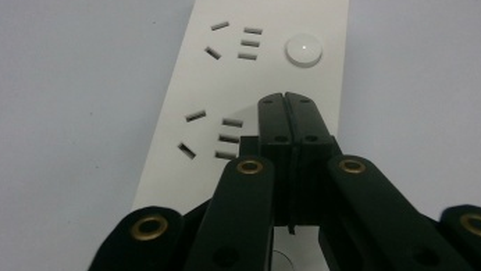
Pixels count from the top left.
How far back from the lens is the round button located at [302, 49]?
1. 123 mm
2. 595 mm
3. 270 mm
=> 1
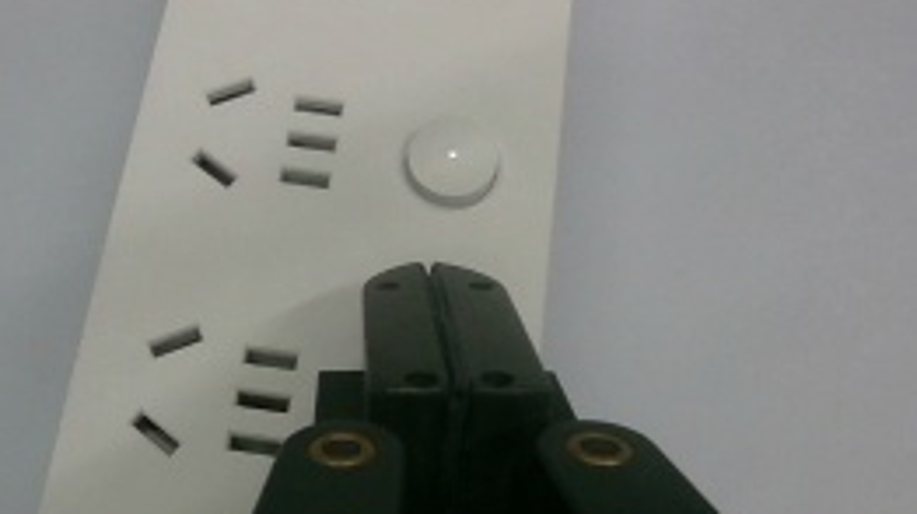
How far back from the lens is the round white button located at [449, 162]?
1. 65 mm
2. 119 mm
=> 2
